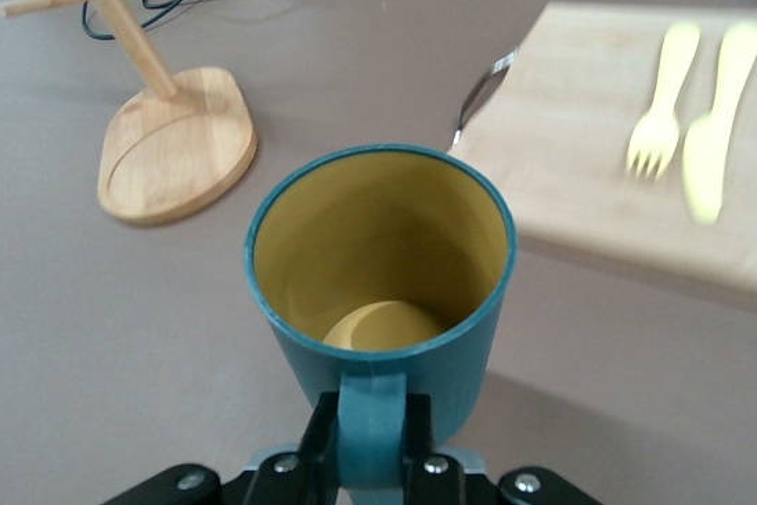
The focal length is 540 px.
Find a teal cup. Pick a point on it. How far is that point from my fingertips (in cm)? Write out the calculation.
Where the fingertips would meet: pixel (373, 446), depth ≈ 16.4 cm
Teal cup: pixel (382, 245), depth ≈ 21.1 cm
Forward = object depth - fingertip depth = 21.1 - 16.4 = 4.7 cm
Right of the fingertips ≈ 0.1 cm
Down from the fingertips ≈ -6.2 cm
Distance = √(forward² + right² + down²) = √(4.7² + 0.1² + (-6.2)²) = 7.8 cm
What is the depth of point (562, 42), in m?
0.415
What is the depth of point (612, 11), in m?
0.427
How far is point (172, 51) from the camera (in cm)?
61.2
